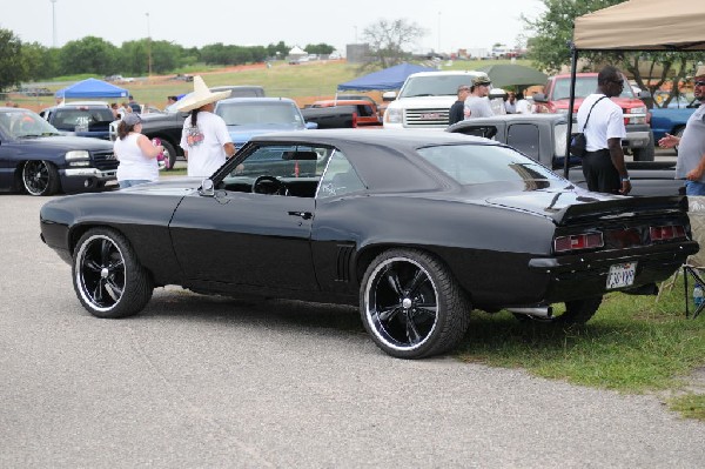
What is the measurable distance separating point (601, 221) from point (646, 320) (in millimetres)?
1702

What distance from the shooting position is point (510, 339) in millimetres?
7805

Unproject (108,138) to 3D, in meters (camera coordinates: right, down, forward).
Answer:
(-5.73, -2.27, 28.75)

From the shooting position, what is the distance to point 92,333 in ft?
27.7

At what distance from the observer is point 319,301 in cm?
790

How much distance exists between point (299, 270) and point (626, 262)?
2.07 metres

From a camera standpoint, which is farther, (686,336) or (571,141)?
(571,141)

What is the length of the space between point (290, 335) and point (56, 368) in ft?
5.42

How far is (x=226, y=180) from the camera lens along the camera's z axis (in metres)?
8.52

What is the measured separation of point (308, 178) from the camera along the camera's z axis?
8.11 metres

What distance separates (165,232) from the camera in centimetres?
858

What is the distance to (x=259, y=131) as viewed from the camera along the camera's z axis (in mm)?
19891

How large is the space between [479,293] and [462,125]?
6.67 m

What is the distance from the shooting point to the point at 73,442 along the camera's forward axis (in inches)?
220

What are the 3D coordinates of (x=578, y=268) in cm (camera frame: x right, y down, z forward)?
(127, 19, 687)

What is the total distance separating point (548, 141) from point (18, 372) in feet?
24.8

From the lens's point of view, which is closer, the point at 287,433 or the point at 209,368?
the point at 287,433

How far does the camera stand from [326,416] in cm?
599

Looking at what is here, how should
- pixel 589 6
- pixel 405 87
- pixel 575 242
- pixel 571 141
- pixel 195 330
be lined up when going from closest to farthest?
pixel 575 242
pixel 195 330
pixel 571 141
pixel 405 87
pixel 589 6

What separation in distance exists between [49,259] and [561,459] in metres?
8.54

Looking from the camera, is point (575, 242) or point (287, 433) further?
point (575, 242)

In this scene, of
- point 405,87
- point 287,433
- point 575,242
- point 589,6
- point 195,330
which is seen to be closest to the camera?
point 287,433

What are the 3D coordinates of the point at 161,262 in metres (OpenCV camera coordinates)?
(-1.35, 0.20, 8.66)
